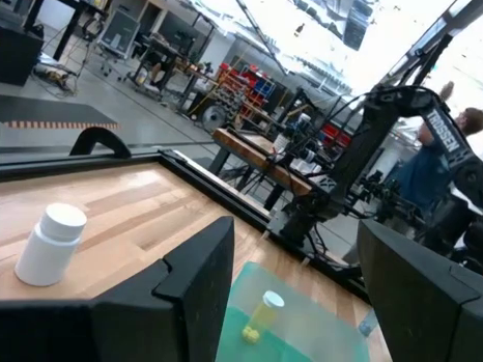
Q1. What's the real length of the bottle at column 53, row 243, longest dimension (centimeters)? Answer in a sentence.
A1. In the real world, the longest dimension of the bottle at column 53, row 243 is about 8.1 centimeters.

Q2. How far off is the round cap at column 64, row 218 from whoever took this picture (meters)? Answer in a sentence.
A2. From where the picture was taken, the round cap at column 64, row 218 is about 0.309 meters away.

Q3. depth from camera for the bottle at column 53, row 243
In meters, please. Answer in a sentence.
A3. Relative to the camera, the bottle at column 53, row 243 sits at a depth of 0.304 meters.

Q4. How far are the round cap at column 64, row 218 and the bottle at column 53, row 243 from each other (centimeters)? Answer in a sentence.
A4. The straight-line distance between the round cap at column 64, row 218 and the bottle at column 53, row 243 is 2.4 centimeters.

